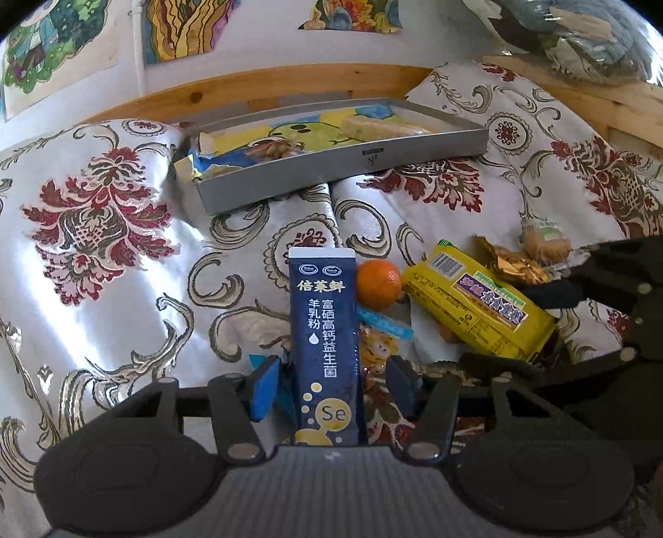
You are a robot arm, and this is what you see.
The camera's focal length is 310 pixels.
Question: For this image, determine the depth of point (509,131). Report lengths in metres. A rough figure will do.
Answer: 0.34

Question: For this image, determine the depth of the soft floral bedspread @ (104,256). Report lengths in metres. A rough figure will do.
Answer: 0.19

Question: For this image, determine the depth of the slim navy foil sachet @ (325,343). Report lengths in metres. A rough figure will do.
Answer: 0.16

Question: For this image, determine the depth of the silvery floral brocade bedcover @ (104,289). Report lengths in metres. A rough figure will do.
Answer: 0.18

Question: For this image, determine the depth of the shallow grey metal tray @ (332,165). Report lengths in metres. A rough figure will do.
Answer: 0.28

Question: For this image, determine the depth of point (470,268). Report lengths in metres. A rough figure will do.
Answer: 0.20

